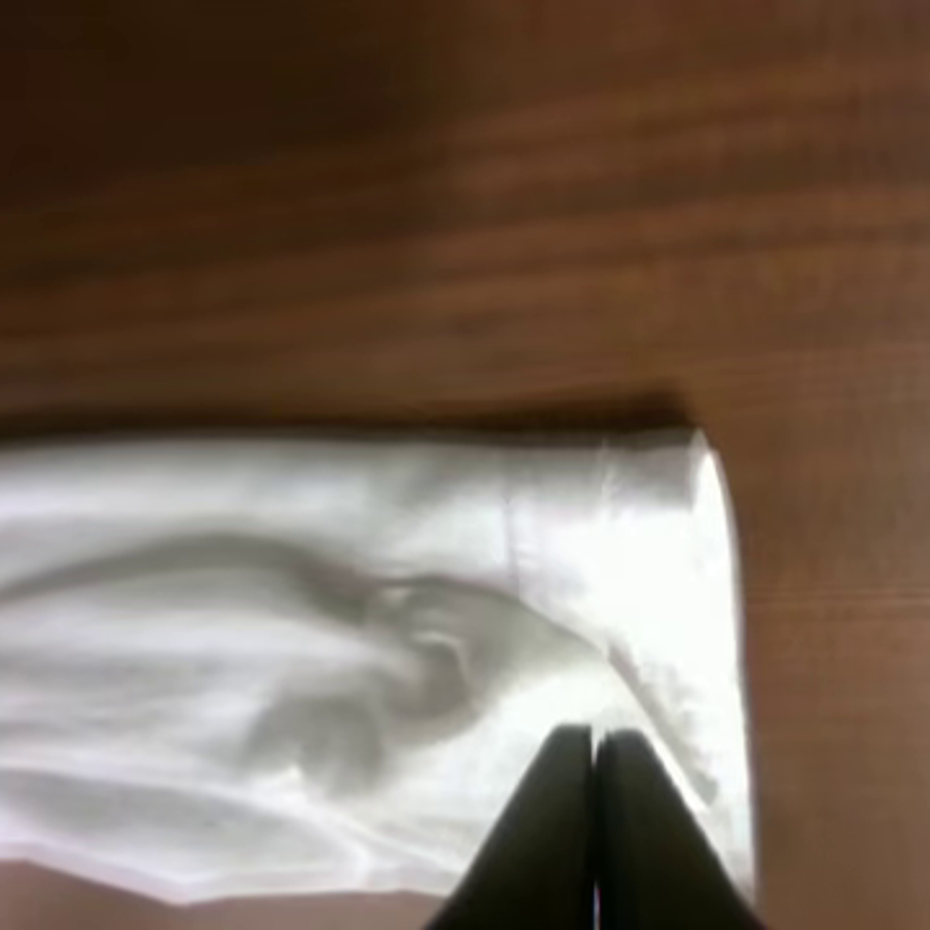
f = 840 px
[INFO] the white garment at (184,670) left or right of hand: left
[INFO] approach-axis distance from the jaw tips to the white garment (m): 0.10
